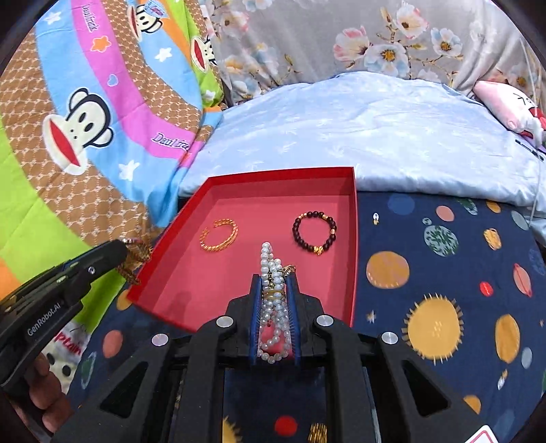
- Looking from the camera, how much further away is the spot at pixel (454, 266) than the spot at pixel (431, 359)?
[A] 0.15 m
[B] 0.09 m
[C] 0.03 m
[D] 0.05 m
- D
- Find the depth of the spot at pixel (410, 186).
[A] 0.59 m
[B] 0.26 m
[C] 0.39 m
[D] 0.90 m
- B
- whats closer to the camera the spot at pixel (367, 320) or the spot at pixel (227, 198)
[A] the spot at pixel (227, 198)
[B] the spot at pixel (367, 320)
- B
- Is the camera more than 0.4 m away from the spot at pixel (145, 270)?
[A] No
[B] Yes
- A
- What depth does the camera see the spot at pixel (163, 168) at?
[A] 0.70 m
[B] 0.40 m
- B
